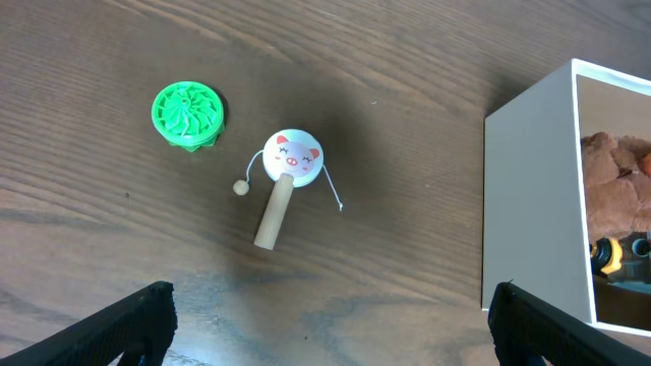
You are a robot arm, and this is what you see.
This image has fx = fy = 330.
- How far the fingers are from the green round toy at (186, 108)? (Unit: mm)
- My estimate: 206 mm.
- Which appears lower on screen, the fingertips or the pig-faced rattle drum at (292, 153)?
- The fingertips are lower in the picture.
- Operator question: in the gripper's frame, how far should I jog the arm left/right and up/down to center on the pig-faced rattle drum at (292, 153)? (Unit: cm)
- The alignment correction needed for the pig-faced rattle drum at (292, 153) in the end effector's frame is 2.9 cm left and 2.5 cm down.
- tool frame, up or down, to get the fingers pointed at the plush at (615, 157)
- In the end effector's frame, the vertical direction toward the plush at (615, 157) is down.
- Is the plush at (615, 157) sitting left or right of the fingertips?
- From what I can see, right.
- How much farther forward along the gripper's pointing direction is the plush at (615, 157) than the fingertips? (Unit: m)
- About 0.167 m.
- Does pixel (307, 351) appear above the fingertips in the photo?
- No.
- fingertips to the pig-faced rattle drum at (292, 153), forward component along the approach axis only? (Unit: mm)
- That'd be 184 mm.
